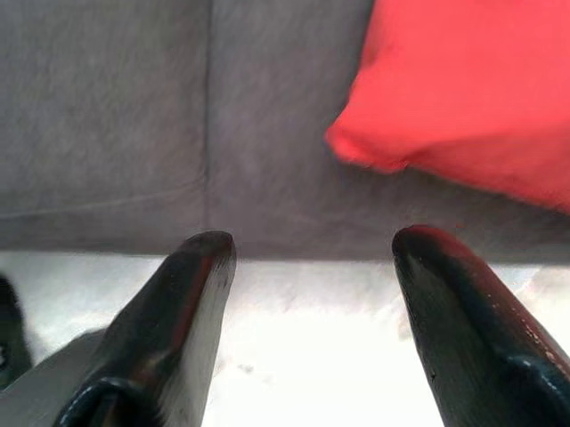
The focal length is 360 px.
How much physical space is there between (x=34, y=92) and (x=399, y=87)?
22.9cm

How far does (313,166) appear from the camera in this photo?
0.275m

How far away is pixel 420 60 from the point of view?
0.625ft

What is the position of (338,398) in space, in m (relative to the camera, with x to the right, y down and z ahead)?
(0.098, 0.345, 0.641)

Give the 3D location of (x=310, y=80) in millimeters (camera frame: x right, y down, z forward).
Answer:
(18, -91, 258)

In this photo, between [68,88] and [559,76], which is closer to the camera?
[559,76]

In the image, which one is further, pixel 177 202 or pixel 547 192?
pixel 177 202

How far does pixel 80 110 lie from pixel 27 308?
20.35 inches

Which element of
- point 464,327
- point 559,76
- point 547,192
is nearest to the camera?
point 464,327

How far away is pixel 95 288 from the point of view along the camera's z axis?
2.016ft

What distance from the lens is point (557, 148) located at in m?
0.186

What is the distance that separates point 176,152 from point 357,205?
0.147 m

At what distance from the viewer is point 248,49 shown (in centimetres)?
25.8

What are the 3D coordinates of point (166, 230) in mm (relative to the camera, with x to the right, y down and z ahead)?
(-104, 21, 315)

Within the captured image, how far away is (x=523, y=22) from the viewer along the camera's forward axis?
6.74 inches

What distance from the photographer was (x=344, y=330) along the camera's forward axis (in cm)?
65.3

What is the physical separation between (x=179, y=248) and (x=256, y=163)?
0.195 metres

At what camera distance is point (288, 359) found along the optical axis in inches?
25.43

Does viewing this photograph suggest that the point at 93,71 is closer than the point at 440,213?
Yes

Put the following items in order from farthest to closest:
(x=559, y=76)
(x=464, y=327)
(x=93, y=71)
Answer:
1. (x=93, y=71)
2. (x=559, y=76)
3. (x=464, y=327)

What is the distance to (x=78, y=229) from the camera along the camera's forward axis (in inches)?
12.00

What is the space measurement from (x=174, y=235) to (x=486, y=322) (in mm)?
292

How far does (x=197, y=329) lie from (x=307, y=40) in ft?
0.785
